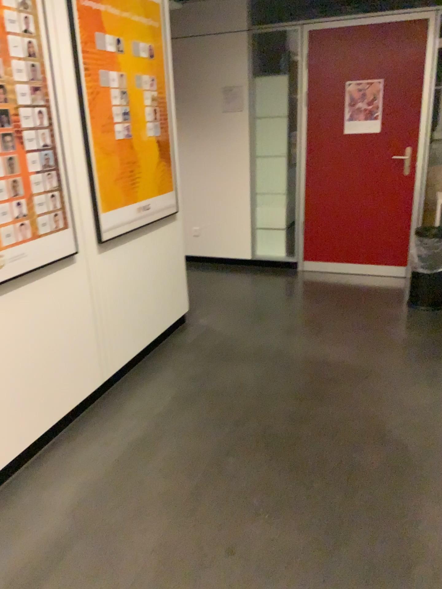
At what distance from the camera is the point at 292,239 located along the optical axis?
4.83 metres

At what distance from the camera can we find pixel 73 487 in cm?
205

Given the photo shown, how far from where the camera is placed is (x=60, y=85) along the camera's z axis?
2.20 metres

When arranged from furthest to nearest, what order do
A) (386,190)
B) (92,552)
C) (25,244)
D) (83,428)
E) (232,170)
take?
(232,170)
(386,190)
(83,428)
(25,244)
(92,552)

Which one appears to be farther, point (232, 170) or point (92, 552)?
point (232, 170)

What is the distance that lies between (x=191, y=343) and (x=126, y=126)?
1465mm

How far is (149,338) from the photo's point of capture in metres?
3.19

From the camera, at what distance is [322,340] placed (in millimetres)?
3312

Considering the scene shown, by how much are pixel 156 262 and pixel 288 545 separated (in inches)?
76.8

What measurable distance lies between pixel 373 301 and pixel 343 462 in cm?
205

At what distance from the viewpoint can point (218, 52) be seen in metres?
4.48

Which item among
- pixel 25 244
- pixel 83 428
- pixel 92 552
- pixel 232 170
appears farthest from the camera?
pixel 232 170

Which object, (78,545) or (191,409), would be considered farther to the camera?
(191,409)

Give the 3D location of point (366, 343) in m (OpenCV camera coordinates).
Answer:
(0.96, 0.36, 3.25)

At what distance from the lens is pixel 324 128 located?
4.36 m

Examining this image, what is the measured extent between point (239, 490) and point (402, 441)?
0.81 metres

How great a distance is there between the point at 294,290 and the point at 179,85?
2270 mm

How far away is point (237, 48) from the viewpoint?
4.41 m

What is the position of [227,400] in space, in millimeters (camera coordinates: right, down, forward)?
(43, 606, 2658)

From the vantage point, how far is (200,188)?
497 cm

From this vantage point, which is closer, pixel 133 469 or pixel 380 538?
pixel 380 538

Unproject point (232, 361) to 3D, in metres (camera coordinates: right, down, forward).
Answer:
(0.08, 0.46, 3.09)

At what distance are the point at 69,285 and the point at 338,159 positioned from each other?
2.93 meters
